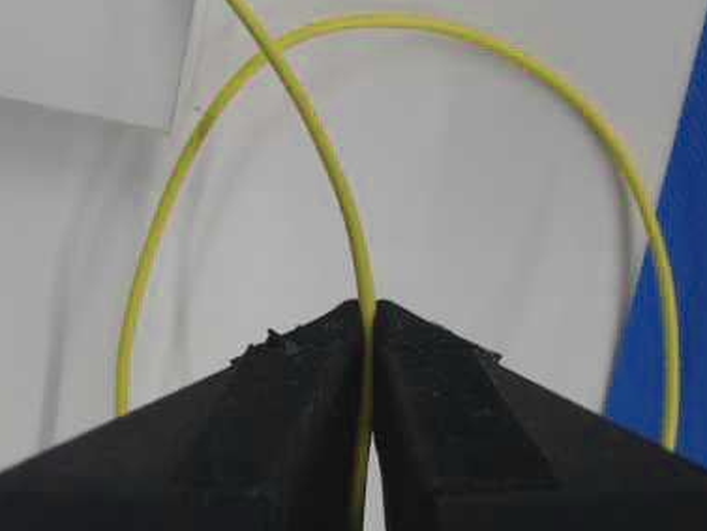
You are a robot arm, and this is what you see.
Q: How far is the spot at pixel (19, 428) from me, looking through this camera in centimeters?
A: 23.0 cm
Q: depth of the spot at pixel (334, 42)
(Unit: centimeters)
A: 21.6 cm
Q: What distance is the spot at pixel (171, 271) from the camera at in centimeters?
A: 22.4 cm
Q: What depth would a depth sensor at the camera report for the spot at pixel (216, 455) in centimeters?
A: 8.7 cm
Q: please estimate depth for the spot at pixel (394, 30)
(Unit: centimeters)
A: 21.7 cm
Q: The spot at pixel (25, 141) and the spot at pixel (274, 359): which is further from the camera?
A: the spot at pixel (25, 141)
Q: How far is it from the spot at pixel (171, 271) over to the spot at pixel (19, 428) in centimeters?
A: 4.4 cm
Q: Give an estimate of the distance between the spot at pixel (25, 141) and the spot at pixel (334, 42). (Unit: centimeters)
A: 5.9 cm
